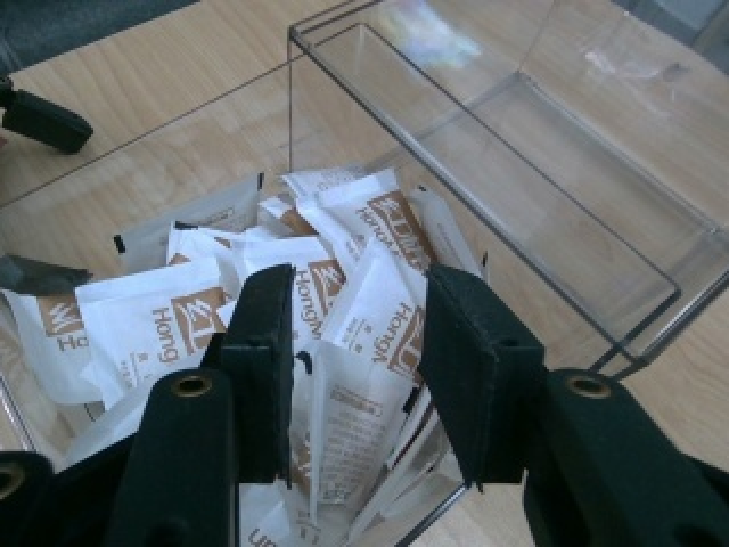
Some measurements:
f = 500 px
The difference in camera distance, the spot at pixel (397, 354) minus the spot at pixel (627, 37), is -9.7cm.
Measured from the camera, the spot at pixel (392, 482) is 15.1cm away.
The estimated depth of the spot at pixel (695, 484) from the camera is 5.6cm.
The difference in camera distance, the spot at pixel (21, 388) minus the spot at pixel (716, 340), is -13.8cm.
